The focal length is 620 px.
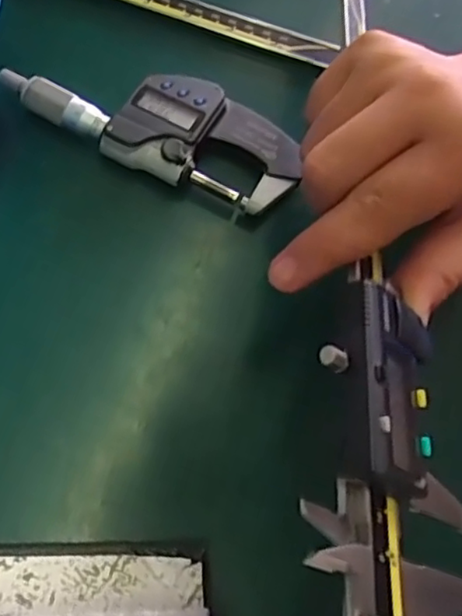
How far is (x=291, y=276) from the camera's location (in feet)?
0.723

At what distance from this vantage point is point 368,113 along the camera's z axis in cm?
20.8

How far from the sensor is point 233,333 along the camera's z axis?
286 mm

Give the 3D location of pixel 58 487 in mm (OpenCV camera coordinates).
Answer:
(-72, 72, 264)

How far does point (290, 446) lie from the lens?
0.276 m

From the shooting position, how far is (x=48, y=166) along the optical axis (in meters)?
0.295

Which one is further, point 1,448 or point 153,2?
point 153,2

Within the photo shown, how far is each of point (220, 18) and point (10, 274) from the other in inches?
7.11

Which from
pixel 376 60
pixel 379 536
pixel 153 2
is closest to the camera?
pixel 379 536

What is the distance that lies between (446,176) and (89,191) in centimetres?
16.4

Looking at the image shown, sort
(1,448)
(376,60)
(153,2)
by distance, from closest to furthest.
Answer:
(376,60) < (1,448) < (153,2)

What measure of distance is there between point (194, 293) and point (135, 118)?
8.7 centimetres

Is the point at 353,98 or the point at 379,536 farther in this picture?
the point at 353,98

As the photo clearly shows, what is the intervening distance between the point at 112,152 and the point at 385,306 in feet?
0.494

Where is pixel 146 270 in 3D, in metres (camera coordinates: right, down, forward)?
(-0.040, -0.018, 0.288)

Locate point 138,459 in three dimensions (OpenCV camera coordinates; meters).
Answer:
(-0.040, 0.060, 0.269)

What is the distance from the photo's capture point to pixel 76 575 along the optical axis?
252mm

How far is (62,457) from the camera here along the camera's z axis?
0.877 ft

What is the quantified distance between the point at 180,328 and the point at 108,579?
0.328 feet

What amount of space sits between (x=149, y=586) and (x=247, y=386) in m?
0.084

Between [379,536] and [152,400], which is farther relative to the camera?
[152,400]

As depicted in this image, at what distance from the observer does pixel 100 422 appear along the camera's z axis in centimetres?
27.1

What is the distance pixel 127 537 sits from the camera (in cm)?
26.0
